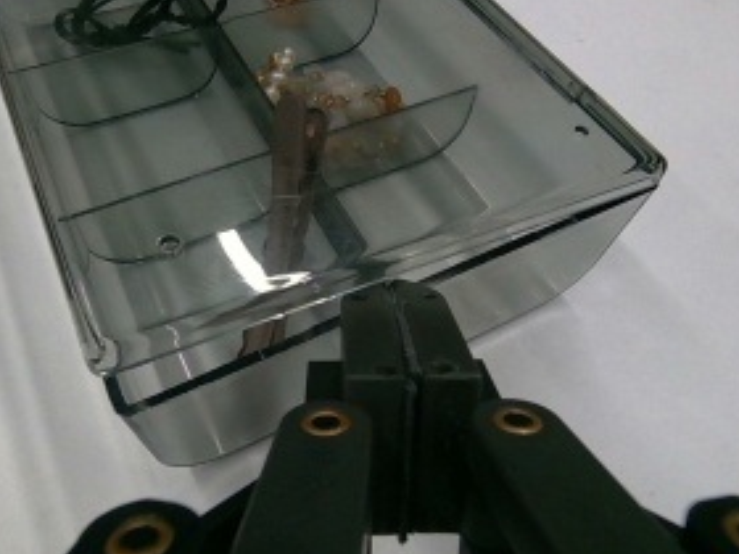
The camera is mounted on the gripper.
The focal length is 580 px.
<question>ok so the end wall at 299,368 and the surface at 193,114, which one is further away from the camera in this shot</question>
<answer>the surface at 193,114</answer>
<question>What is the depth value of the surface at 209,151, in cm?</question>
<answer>18.2 cm</answer>
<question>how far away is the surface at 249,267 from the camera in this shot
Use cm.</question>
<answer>15.9 cm</answer>
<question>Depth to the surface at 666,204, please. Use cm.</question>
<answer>19.2 cm</answer>
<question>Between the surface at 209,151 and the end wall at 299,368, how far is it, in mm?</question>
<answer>114 mm</answer>
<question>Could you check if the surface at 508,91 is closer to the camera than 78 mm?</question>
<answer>nope</answer>
